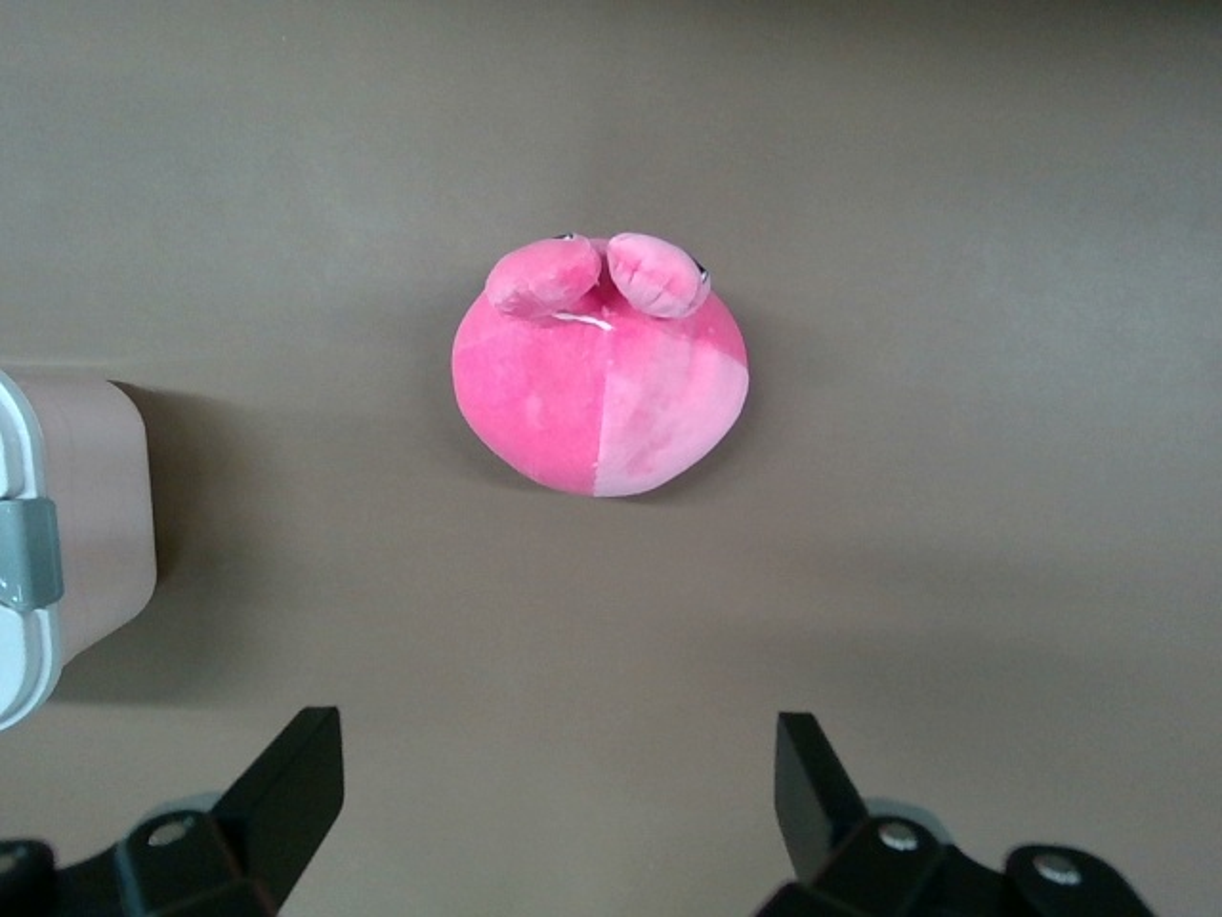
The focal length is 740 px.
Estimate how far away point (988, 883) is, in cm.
10.1
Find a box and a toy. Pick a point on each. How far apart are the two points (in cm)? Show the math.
Box: at (79, 516), depth ~ 43.4 cm
Toy: at (596, 381), depth ~ 40.9 cm
Difference in the image plane ~ 31.7 cm
Depth difference = 43.4 - 40.9 = 2.5 cm
Total distance = sqrt(difference in the image plane**2 + depth difference**2) = sqrt(31.7**2 + 2.5**2) = 31.8 cm
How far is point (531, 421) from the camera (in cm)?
42.3
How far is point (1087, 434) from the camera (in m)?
0.506
